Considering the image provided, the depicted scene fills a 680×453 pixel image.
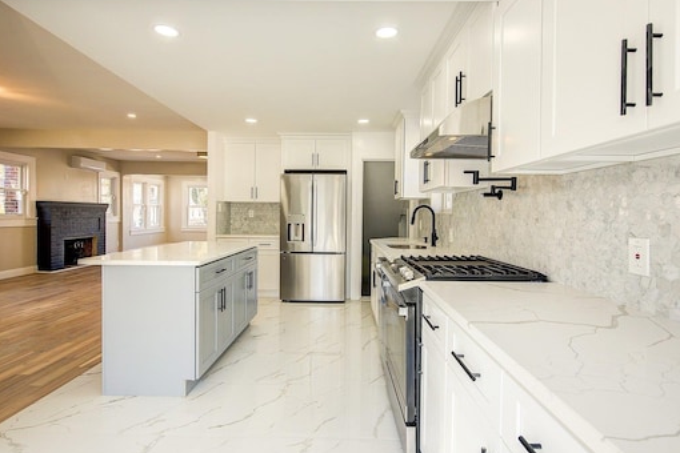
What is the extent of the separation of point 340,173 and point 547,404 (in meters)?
4.88

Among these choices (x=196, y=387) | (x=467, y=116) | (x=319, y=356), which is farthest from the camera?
(x=319, y=356)

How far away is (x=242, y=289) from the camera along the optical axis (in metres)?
3.74

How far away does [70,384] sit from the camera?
2880 mm

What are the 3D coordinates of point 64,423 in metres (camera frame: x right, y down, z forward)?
(-1.62, 1.15, 2.37)

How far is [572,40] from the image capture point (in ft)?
3.80

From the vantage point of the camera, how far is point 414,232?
4.96 m

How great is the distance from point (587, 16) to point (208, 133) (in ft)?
17.4

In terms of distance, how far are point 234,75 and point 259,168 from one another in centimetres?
281

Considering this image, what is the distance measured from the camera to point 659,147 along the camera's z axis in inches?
45.3

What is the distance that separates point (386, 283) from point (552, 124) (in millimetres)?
1541

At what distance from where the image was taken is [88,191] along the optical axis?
29.3ft

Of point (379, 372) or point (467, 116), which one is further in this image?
point (379, 372)

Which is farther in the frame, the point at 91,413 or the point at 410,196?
the point at 410,196

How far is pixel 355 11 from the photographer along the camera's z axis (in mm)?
2150

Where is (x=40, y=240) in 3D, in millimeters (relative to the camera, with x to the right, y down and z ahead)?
(-5848, 265, 7713)

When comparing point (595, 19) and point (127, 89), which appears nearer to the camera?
point (595, 19)

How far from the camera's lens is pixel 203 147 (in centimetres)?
657

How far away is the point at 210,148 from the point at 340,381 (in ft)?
13.1

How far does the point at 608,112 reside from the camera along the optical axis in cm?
101

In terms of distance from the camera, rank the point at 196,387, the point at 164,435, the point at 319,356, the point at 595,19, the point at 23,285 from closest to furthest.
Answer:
the point at 595,19
the point at 164,435
the point at 196,387
the point at 319,356
the point at 23,285

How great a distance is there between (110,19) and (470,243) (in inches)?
109

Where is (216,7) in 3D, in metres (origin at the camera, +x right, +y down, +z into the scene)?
(-0.68, -1.21, 2.12)
